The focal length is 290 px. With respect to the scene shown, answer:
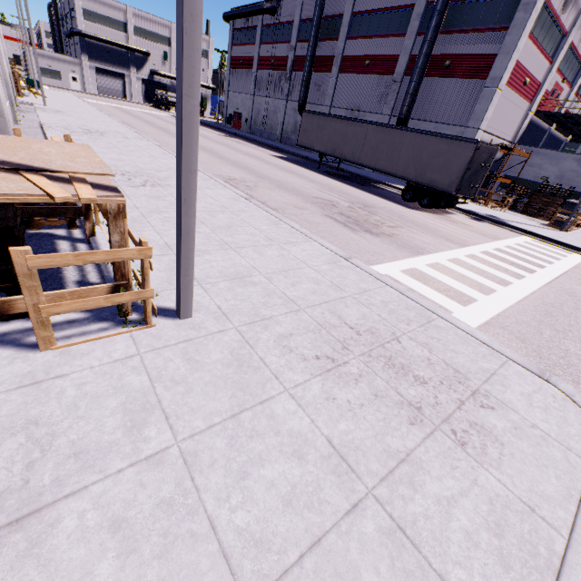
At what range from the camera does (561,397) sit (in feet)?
13.9

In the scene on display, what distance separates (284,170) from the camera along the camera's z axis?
20.1 m

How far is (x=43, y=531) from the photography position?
1.94m

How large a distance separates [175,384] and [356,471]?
79.2 inches

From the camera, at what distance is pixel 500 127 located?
23688 mm

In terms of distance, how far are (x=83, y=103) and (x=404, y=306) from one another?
42.1 meters

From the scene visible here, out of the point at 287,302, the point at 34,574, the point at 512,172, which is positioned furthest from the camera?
the point at 512,172

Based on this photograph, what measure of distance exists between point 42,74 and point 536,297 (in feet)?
252

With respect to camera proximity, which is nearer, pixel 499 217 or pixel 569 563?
pixel 569 563

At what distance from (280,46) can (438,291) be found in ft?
138

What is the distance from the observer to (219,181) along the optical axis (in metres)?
11.9

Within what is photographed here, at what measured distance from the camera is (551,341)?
20.4ft

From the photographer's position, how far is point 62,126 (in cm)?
1594

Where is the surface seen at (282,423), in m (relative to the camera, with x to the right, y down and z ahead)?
(-0.08, 1.36, 2.98)

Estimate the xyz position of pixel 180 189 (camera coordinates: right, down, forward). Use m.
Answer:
(-1.21, -1.11, 3.19)

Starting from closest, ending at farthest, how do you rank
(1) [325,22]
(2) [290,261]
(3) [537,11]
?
1. (2) [290,261]
2. (3) [537,11]
3. (1) [325,22]

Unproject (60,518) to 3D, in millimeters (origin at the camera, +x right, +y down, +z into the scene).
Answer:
(-1592, 1580, 2010)

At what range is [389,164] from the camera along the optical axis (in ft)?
62.8

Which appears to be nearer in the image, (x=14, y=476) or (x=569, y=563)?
(x=14, y=476)

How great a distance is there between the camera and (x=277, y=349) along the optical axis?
3.91 m

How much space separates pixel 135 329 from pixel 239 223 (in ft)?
16.1

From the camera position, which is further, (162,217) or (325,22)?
(325,22)

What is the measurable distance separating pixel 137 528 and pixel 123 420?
0.92 metres
